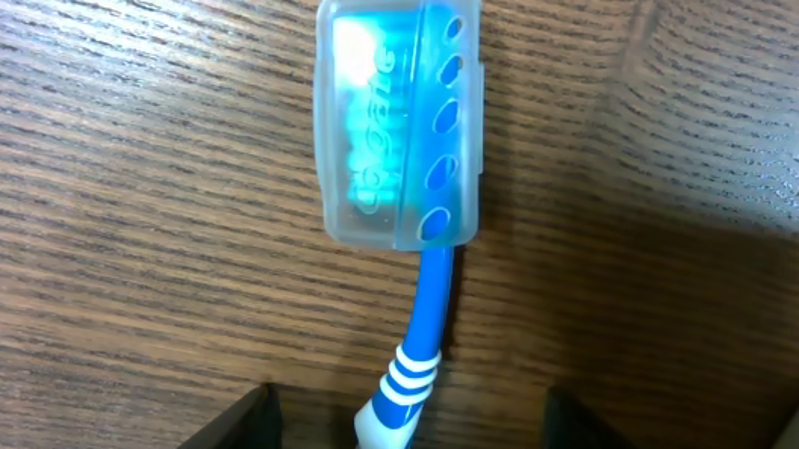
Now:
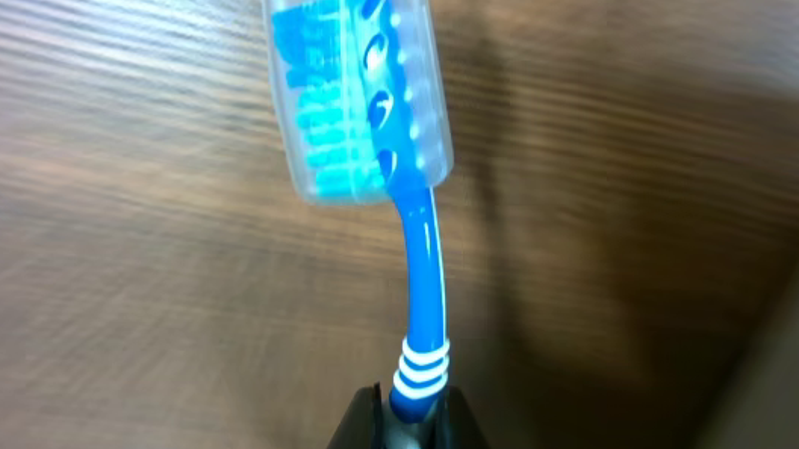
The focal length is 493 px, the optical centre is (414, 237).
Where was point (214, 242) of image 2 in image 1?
[76, 376]
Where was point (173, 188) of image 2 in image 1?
[20, 312]
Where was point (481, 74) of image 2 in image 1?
hidden
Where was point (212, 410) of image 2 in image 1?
out of view
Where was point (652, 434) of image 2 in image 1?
out of view
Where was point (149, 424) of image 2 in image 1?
out of view
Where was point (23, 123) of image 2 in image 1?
out of view
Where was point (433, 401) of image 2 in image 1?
on the gripper
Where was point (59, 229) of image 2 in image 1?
out of view
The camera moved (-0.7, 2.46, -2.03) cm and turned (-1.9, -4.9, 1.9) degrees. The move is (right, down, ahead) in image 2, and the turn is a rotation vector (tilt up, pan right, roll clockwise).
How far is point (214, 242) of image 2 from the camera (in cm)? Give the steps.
Same point in image 1: (76, 376)
Lens distortion: small
Corrected for the turn = (76, 376) rotated by (1.9, 4.9, -1.9) degrees = (141, 362)
Parallax in y = 362 - 242 = 120 px
Pixels from centre = 362 - 237 = 125 px
Depth = (focal length * move down - pixels from centre * move ahead) / parallax = (493 * 2.46 - 125 * (-2.03)) / 120 = (1212.78 - (-253.75)) / 120 = 1466.53 / 120 = 12.2 cm
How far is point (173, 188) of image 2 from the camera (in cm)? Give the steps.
Same point in image 1: (20, 312)
Lens distortion: small
Corrected for the turn = (20, 312) rotated by (1.9, 4.9, -1.9) degrees = (89, 303)
Parallax in y = 303 - 188 = 115 px
Pixels from centre = 303 - 237 = 66 px
Depth = (focal length * move down - pixels from centre * move ahead) / parallax = (493 * 2.46 - 66 * (-2.03)) / 115 = (1212.78 - (-133.98)) / 115 = 1346.76 / 115 = 11.7 cm
